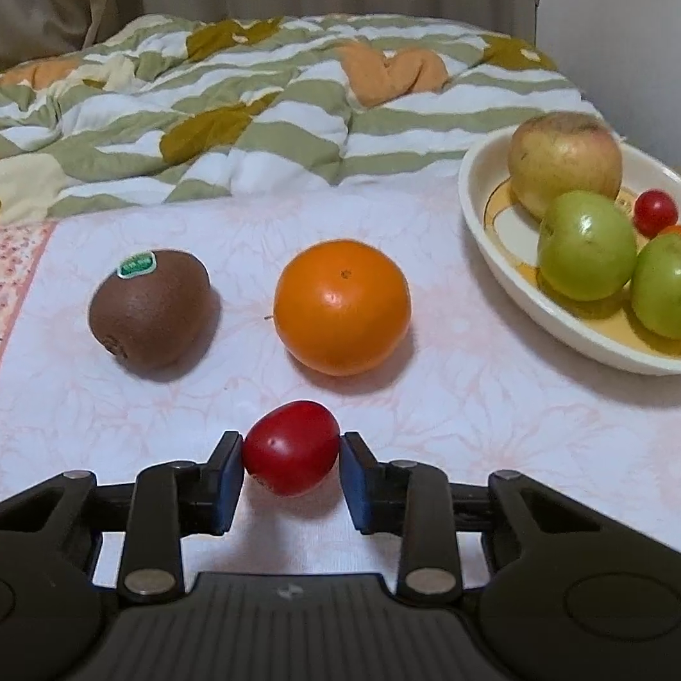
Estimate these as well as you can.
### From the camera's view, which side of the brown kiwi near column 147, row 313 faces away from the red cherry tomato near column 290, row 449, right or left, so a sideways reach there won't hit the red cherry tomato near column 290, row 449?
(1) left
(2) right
1

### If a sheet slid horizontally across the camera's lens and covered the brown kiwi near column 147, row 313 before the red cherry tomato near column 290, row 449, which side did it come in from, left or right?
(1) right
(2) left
2

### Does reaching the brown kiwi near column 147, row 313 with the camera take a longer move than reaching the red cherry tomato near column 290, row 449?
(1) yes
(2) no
1

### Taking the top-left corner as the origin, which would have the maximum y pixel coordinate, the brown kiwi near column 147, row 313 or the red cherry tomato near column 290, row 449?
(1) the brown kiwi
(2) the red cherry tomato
2

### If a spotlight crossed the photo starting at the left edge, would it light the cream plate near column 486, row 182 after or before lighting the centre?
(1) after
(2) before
1

